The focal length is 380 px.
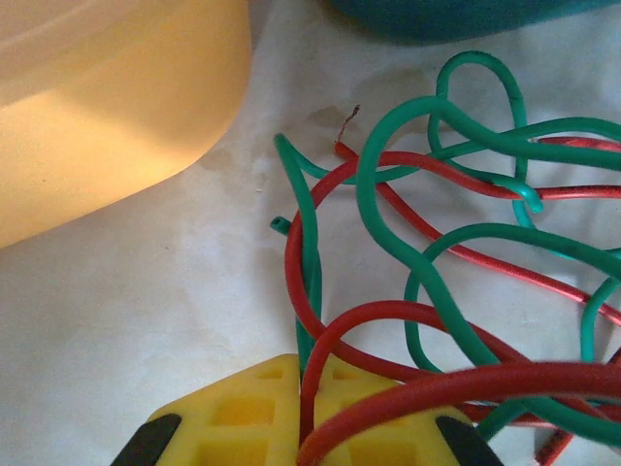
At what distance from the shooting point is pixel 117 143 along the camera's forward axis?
2.98 inches

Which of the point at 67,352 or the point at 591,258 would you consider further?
the point at 67,352

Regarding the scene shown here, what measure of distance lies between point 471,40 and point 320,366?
0.378 feet

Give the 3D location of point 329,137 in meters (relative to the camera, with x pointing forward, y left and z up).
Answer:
(0.116, -0.008, 0.030)

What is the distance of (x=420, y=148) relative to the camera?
0.377ft

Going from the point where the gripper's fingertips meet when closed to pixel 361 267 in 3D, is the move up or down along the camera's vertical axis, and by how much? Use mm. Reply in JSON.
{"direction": "up", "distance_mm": 26}

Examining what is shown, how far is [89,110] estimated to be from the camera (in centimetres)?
6.0

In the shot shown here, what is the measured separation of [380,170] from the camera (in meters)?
0.109

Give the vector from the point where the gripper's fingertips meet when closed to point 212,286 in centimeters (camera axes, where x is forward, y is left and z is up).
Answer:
(1.1, 2.6, 2.0)

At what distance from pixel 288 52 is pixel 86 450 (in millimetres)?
127

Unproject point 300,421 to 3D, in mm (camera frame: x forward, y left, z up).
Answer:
(64, 1, -31)

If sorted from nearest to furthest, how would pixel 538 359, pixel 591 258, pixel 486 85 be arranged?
pixel 591 258
pixel 538 359
pixel 486 85

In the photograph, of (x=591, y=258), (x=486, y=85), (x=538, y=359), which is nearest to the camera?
(x=591, y=258)

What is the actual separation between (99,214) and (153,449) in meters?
0.076

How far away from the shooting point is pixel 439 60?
0.122 m

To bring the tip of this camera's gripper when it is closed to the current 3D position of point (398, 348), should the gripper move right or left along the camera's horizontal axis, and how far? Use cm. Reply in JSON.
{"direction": "right", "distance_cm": 2.4}

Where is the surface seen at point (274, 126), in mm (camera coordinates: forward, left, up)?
(117, 9, 33)

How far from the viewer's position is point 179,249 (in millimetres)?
107

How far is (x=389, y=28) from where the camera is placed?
4.63 inches

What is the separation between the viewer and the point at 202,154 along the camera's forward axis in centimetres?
10.7

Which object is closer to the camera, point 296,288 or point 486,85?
point 296,288

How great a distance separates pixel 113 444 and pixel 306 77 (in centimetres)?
11.7

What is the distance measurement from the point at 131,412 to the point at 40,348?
1.21 inches

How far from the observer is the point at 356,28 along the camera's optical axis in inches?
4.95

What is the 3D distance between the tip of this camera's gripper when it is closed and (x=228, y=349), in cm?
2.2

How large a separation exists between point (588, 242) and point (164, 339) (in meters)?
0.121

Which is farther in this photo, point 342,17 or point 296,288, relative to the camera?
point 342,17
